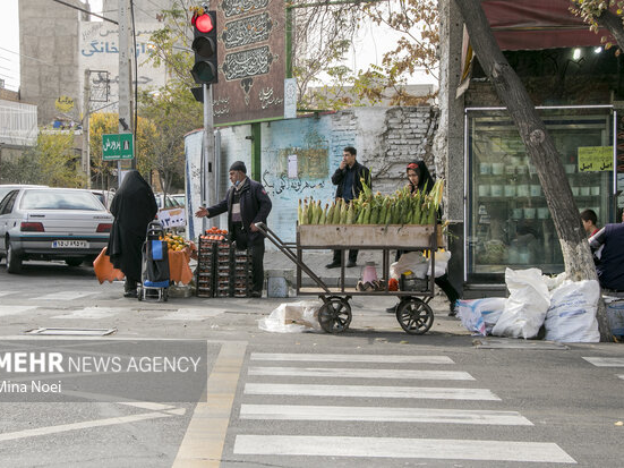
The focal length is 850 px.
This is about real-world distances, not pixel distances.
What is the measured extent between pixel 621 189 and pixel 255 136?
9355 millimetres

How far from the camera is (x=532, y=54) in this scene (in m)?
12.7

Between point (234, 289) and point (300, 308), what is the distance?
11.2 feet

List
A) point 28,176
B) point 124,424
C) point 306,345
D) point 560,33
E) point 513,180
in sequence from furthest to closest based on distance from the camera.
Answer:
1. point 28,176
2. point 513,180
3. point 560,33
4. point 306,345
5. point 124,424

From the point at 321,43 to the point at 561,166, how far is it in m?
4.08

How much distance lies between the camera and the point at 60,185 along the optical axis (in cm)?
6373

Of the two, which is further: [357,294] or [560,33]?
[560,33]

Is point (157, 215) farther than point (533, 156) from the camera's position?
Yes

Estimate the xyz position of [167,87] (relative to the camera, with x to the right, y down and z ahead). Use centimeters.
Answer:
(-590, -594, 3459)

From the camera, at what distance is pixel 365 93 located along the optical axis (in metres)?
29.5

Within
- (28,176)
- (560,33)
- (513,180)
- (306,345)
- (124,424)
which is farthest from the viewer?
(28,176)

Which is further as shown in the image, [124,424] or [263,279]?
[263,279]

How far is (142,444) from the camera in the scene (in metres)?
4.58

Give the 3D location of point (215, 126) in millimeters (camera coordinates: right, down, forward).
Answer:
(-2378, -2658, 21017)

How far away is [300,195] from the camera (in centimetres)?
1894

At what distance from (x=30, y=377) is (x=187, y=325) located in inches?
129

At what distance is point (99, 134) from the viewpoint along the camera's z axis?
64280 millimetres

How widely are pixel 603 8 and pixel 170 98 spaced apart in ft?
108

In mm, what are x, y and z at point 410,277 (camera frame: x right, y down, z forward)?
(1063, 464, 9194)

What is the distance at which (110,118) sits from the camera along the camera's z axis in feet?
219

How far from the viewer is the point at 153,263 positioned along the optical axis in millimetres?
11768

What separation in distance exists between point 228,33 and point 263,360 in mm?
14793

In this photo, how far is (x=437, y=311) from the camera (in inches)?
462
